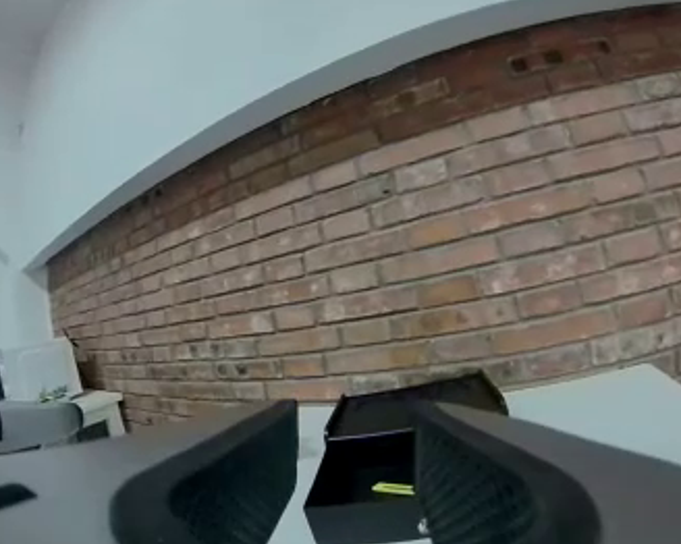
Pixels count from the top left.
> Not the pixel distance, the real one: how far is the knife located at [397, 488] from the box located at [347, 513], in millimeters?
96 mm.
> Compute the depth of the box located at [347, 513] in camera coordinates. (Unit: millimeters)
266 mm.
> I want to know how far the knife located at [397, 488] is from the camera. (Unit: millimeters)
335 mm.
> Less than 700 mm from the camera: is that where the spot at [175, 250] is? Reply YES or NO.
NO.
